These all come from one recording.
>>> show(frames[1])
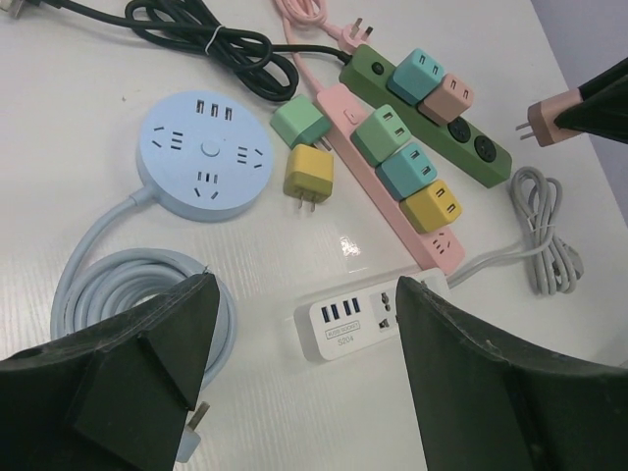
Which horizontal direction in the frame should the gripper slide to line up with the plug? right
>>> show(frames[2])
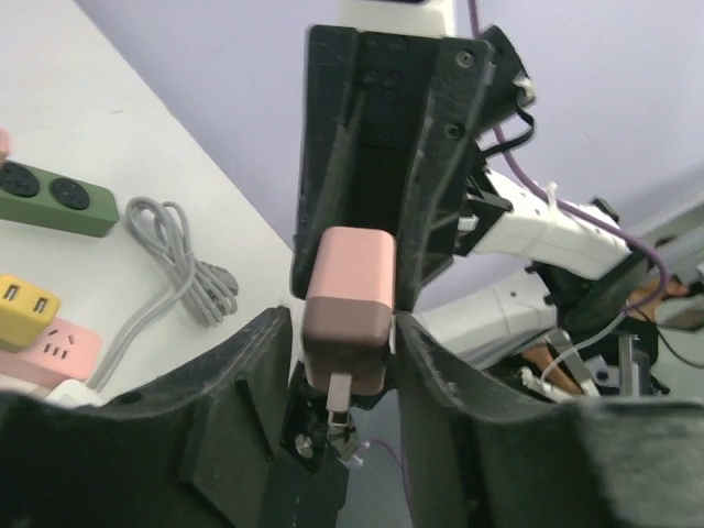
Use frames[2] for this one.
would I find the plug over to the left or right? left
